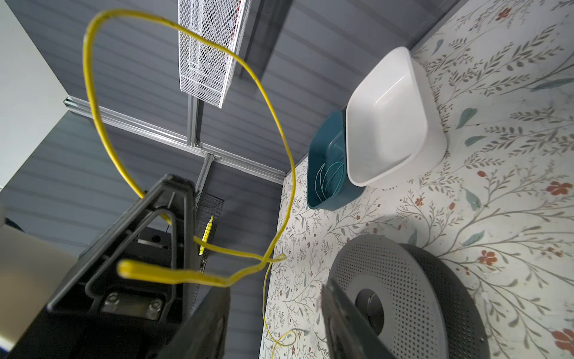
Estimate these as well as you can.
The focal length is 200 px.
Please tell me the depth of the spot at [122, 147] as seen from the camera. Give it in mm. 820 mm
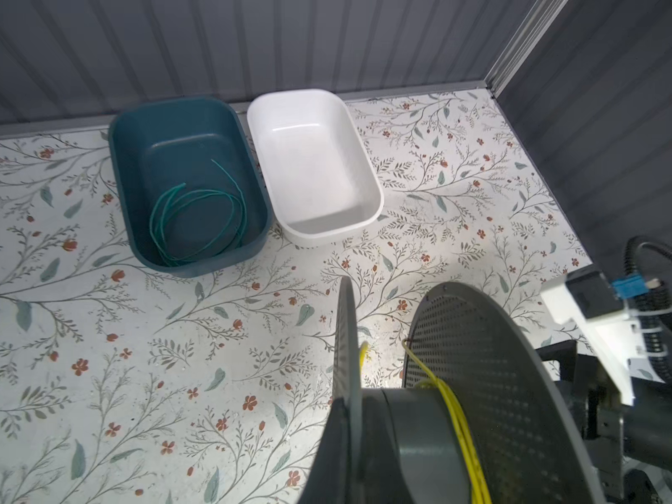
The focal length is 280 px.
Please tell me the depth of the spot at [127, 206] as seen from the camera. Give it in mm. 363 mm
